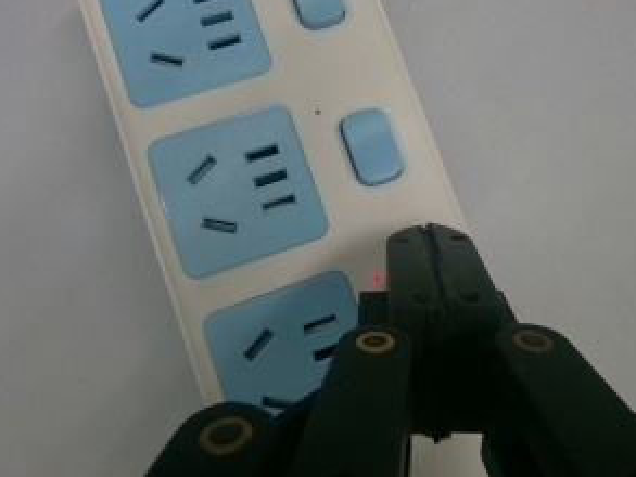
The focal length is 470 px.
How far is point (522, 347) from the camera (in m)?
0.071
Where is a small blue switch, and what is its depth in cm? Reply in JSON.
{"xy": [370, 144], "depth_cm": 11.5}
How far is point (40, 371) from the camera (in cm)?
12.9
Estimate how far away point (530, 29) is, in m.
0.154
